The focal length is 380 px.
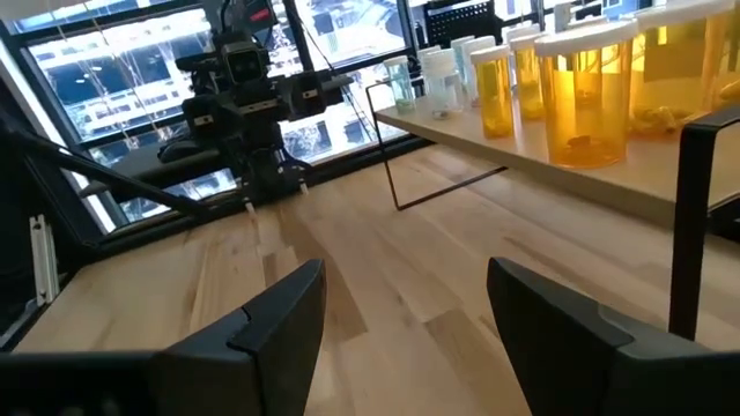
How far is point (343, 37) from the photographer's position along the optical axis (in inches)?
133.99

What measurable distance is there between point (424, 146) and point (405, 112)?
0.358 m

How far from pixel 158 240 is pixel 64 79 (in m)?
3.400

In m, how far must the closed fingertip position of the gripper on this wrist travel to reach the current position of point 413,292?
0.266

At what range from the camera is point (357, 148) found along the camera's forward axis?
84.4 cm

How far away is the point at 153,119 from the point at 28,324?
3.347m

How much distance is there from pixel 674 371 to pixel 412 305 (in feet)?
1.019

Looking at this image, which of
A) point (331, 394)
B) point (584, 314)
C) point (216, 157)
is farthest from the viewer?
point (216, 157)

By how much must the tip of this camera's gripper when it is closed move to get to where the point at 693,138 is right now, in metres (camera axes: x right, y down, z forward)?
(0.102, -0.044, 0.023)

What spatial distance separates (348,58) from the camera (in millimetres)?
3479

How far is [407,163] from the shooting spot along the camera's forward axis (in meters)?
0.719

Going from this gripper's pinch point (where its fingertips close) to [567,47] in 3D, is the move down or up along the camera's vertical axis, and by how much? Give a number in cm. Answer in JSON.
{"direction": "up", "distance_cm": 9.3}

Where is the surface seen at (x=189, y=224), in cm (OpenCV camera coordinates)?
(-34.6, 3.0, 68.6)

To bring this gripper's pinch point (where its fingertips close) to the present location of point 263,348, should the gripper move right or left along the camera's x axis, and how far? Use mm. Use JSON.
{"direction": "left", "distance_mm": 29}

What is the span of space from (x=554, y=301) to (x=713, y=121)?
0.109 meters

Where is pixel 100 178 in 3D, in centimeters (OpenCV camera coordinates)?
(-46.3, -5.0, 62.0)

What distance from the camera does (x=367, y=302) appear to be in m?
0.370

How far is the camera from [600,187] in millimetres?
184

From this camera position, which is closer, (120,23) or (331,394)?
(331,394)

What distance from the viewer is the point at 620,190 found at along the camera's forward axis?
0.571ft

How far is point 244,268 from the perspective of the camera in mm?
497

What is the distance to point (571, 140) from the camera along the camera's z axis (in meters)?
0.196

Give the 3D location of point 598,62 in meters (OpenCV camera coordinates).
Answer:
(0.102, -0.067, 0.172)

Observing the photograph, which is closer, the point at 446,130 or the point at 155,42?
the point at 446,130

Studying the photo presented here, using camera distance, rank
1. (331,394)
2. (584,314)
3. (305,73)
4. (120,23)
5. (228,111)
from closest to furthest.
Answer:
(584,314) → (331,394) → (228,111) → (305,73) → (120,23)

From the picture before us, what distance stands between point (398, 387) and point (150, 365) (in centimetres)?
26.7
